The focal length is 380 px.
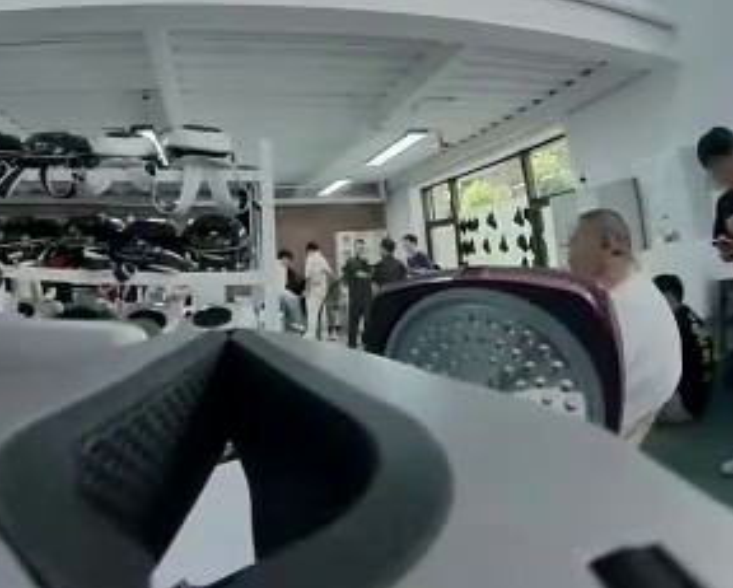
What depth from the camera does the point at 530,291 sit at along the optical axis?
35.2 cm

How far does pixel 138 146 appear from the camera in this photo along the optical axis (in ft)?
4.536

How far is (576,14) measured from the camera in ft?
6.839

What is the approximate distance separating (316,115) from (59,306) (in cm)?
296.3

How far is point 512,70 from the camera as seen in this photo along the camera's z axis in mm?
3122

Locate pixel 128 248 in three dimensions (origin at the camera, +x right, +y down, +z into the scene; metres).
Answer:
(-0.982, -0.138, 1.426)

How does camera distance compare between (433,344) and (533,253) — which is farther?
(533,253)

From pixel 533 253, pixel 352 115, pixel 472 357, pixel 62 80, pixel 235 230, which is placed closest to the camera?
pixel 472 357

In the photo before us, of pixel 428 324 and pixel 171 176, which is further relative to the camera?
pixel 171 176

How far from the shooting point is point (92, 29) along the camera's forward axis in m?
1.233

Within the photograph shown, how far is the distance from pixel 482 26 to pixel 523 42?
399 millimetres

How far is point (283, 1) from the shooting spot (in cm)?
139.4

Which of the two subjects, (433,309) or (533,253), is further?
(533,253)

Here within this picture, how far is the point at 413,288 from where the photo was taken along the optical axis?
1.399 feet

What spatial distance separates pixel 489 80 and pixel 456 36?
1.560 meters

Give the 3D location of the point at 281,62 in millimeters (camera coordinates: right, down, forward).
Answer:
(-557, -1667, 2422)

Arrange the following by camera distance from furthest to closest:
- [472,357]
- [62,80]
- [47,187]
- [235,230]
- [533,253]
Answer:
1. [533,253]
2. [62,80]
3. [235,230]
4. [47,187]
5. [472,357]

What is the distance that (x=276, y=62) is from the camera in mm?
2408

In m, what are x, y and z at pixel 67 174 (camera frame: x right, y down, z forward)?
(-1.174, -0.403, 1.177)

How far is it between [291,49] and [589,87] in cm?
295.4

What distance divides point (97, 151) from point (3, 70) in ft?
6.471

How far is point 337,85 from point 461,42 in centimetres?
130.5

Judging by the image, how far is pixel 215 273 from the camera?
1487 millimetres
